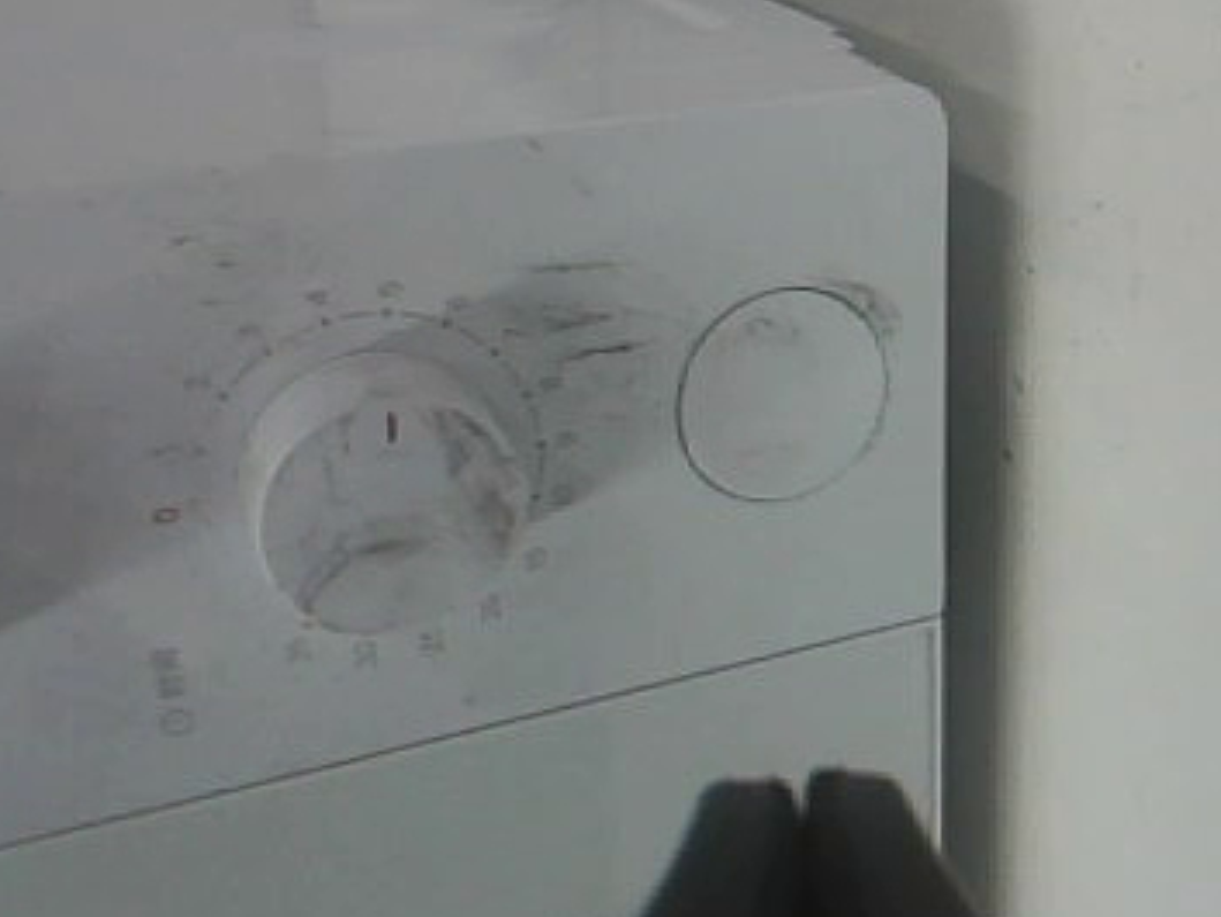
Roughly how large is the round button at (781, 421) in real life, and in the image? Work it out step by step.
Actual span: about 3.4 cm
Endpoints: (781, 288), (781, 500)
Span in pixels = 500 - 288 = 212 px
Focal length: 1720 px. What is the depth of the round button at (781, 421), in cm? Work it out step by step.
Distance = focal length * actual span / span in pixels = 1720 * 3.4 / 212 = 27.6 cm
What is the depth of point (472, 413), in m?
0.234
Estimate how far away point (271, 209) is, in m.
0.229
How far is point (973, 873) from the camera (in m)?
0.349
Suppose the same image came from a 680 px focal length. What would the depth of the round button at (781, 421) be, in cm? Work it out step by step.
Distance = focal length * actual span / span in pixels = 680 * 3.4 / 212 = 10.9 cm
